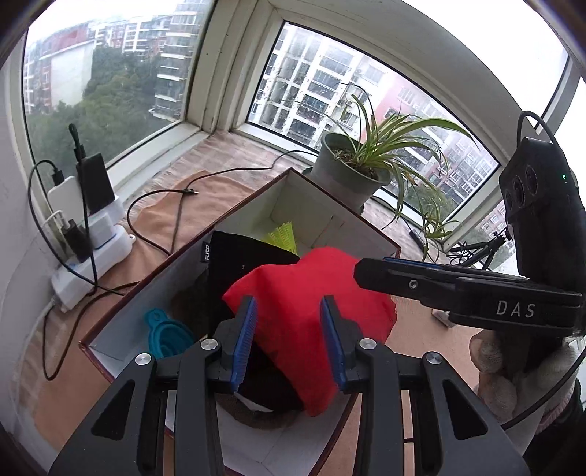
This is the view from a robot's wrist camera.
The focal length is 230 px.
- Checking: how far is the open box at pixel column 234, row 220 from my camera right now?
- ~23.6 cm.
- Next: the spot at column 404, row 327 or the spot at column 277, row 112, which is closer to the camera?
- The spot at column 404, row 327.
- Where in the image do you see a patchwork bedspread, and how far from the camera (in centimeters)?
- There isn't a patchwork bedspread in this view.
